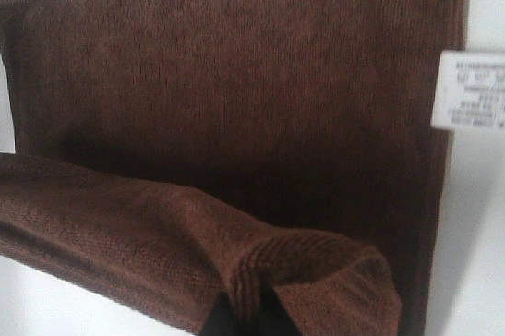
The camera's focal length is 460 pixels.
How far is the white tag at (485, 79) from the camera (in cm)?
14.9
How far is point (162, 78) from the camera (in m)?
0.239
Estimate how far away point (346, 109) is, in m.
0.182
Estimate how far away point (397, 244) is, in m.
0.179
